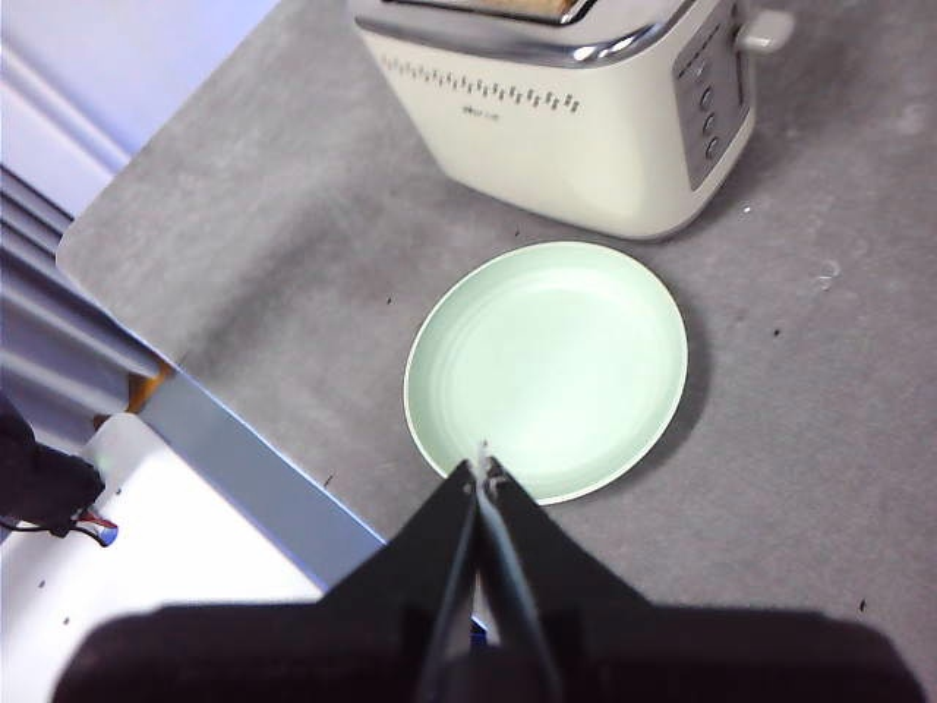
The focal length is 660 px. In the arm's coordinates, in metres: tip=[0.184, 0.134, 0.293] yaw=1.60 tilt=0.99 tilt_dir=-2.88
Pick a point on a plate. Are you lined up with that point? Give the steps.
Plate: at (548, 359)
Spot straight below the gripper: (640, 669)
Gap right in the picture ≈ -0.039 m
Gap up in the picture ≈ 0.198 m
Picture right, in the arm's axes = (cos(yaw), sin(yaw)) = (cos(1.60), sin(1.60)) = (-0.029, 1.000)
Picture up, in the arm's axes = (-sin(yaw), cos(yaw)) = (-1.000, -0.029)
Move = gap right × picture right + gap up × picture up = -0.039 × (-0.029, 1.000) + 0.198 × (-1.000, -0.029) = (-0.197, -0.045) m
Target = tip + move = (0.184, 0.134) + (-0.197, -0.045) = (-0.013, 0.089) m
Length of the move = √((-0.197)² + (-0.045)²) = 0.202 m
Lined up (within 0.02 m)? 0.202 ≥ 0.02, so no
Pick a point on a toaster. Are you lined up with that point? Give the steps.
Toaster: at (600, 116)
Spot straight below the gripper: (640, 669)
Gap right in the picture ≈ 0.026 m (measured parallel to the ground, though from here the point appears left of the landing spot)
Gap up in the picture ≈ 0.265 m
Picture right, in the arm's axes = (cos(yaw), sin(yaw)) = (cos(1.60), sin(1.60)) = (-0.029, 1.000)
Picture up, in the arm's axes = (-sin(yaw), cos(yaw)) = (-1.000, -0.029)
Move = gap right × picture right + gap up × picture up = 0.026 × (-0.029, 1.000) + 0.265 × (-1.000, -0.029) = (-0.266, 0.018) m
Target = tip + move = (0.184, 0.134) + (-0.266, 0.018) = (-0.082, 0.152) m
Length of the move = √((-0.266)² + 0.018²) = 0.267 m
Lined up (within 0.02 m)? 0.267 ≥ 0.02, so no
